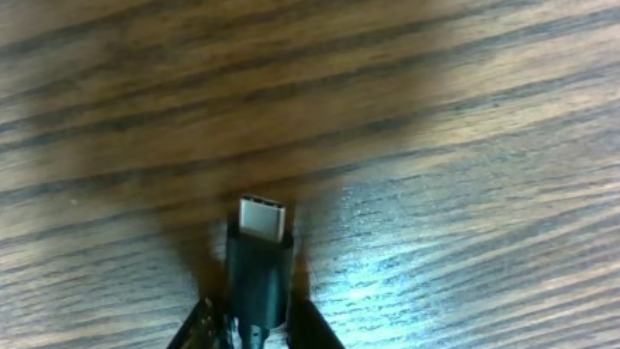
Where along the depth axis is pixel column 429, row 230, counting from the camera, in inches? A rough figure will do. About 4 inches
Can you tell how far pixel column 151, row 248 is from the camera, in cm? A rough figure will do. About 9 centimeters
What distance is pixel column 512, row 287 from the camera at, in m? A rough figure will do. About 0.10 meters
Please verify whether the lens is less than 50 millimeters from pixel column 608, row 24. Nope
